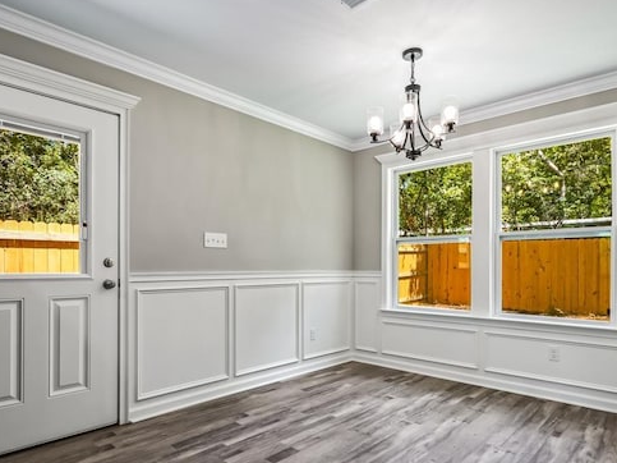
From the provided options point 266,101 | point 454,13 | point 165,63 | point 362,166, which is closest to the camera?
point 454,13

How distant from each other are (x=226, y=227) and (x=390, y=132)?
81.0 inches

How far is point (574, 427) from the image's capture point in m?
2.75

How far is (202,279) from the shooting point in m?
3.41

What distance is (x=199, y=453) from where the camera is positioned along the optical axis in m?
2.42

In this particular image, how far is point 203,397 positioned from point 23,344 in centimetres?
136

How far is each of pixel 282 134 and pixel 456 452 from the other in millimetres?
3083

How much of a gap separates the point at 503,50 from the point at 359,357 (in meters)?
3.30

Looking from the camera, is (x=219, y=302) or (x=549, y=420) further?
(x=219, y=302)

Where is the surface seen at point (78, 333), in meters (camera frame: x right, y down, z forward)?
(-1.48, 0.66, 2.73)

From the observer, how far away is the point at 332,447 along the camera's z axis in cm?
249

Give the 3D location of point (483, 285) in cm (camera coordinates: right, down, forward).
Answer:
(163, 51, 386)

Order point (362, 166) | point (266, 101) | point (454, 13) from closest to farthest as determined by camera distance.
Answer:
point (454, 13), point (266, 101), point (362, 166)

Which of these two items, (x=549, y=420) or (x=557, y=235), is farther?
(x=557, y=235)

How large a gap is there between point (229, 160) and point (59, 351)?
6.30ft

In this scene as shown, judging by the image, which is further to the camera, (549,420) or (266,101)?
(266,101)

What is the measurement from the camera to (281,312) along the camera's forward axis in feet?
13.3

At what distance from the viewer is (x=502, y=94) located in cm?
363

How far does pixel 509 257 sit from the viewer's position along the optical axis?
3.82m

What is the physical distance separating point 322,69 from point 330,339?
2728 millimetres

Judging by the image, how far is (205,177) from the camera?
350cm

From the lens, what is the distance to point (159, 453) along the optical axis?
2428 millimetres

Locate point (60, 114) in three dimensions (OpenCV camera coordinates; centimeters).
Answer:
(-155, -73, 275)
